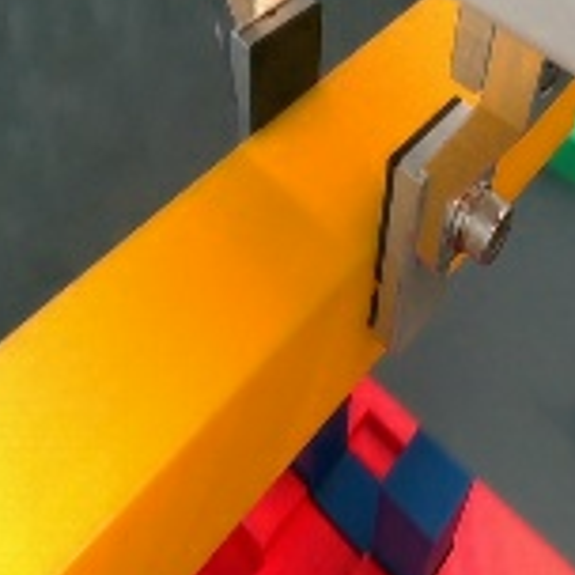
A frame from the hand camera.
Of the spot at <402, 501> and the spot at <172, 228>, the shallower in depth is the spot at <172, 228>.
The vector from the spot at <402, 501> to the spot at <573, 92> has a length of 134mm.
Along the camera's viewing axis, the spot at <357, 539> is 307mm out.
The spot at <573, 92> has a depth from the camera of 201mm.
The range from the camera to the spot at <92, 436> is 113mm.
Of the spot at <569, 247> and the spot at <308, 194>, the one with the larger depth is the spot at <569, 247>.
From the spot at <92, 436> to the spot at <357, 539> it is 223mm.
